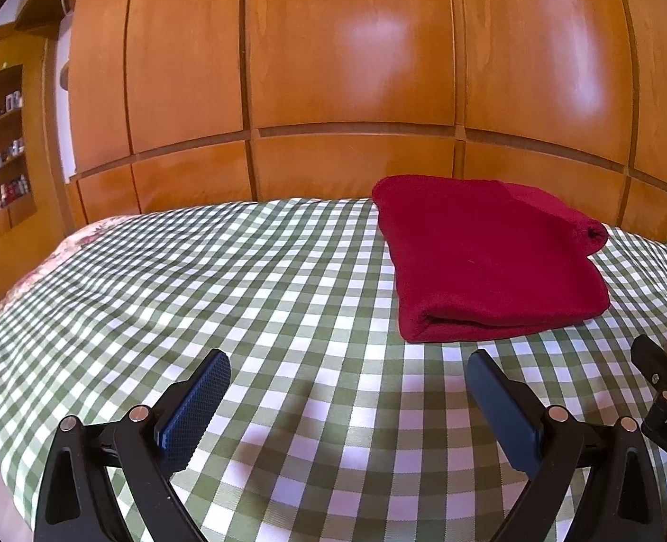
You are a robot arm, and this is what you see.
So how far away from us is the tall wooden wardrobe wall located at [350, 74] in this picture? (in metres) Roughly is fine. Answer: 0.40 metres
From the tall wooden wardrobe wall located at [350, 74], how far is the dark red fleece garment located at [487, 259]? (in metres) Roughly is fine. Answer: 0.39 metres
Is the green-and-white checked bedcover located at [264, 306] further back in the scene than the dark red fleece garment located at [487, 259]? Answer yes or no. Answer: yes
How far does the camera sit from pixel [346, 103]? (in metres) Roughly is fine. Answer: 0.43 metres
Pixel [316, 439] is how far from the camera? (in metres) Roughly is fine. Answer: 0.14 metres
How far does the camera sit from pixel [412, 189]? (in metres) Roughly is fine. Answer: 0.34 metres
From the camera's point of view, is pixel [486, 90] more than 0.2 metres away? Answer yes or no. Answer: yes
